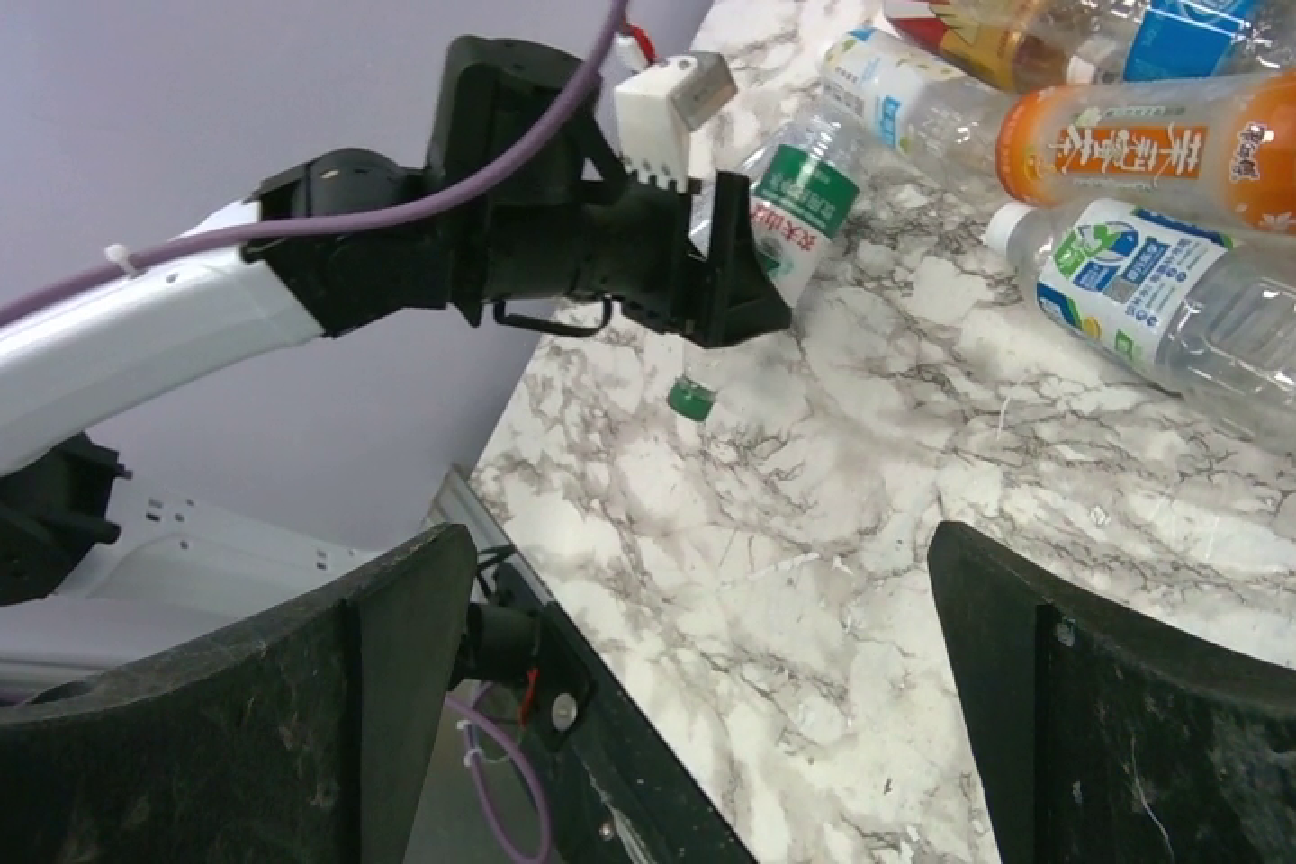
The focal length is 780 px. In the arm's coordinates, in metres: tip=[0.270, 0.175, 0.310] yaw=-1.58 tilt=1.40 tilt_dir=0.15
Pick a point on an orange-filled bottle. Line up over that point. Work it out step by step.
Orange-filled bottle: at (1291, 152)
Where the gripper would land: (1164, 695)
Offset right in the image ~ 0.115 m
Offset up in the image ~ 0.175 m
Image right, in the arm's axes = (cos(yaw), sin(yaw)) = (cos(-1.58), sin(-1.58)) = (-0.009, -1.000)
Image up, in the arm's axes = (-sin(yaw), cos(yaw)) = (1.000, -0.009)
Move = offset right * image right + offset up * image up = 0.115 * (-0.009, -1.000) + 0.175 * (1.000, -0.009) = (0.174, -0.117) m
New position = tip + move = (0.270, 0.175) + (0.174, -0.117) = (0.444, 0.058) m
Length of the move = sqrt(0.174**2 + (-0.117)**2) = 0.210 m
Lined up to begin with (within 0.02 m)? 0.210 >= 0.02, so no
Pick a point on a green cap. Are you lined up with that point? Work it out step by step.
Green cap: at (692, 396)
Where the gripper would land: (1164, 695)
Offset right in the image ~ -0.259 m
Offset up in the image ~ 0.236 m
Image right, in the arm's axes = (cos(yaw), sin(yaw)) = (cos(-1.58), sin(-1.58)) = (-0.009, -1.000)
Image up, in the arm's axes = (-sin(yaw), cos(yaw)) = (1.000, -0.009)
Move = offset right * image right + offset up * image up = -0.259 * (-0.009, -1.000) + 0.236 * (1.000, -0.009) = (0.238, 0.257) m
New position = tip + move = (0.270, 0.175) + (0.238, 0.257) = (0.508, 0.432) m
Length of the move = sqrt(0.238**2 + 0.257**2) = 0.350 m
Lined up (within 0.02 m)? 0.350 >= 0.02, so no
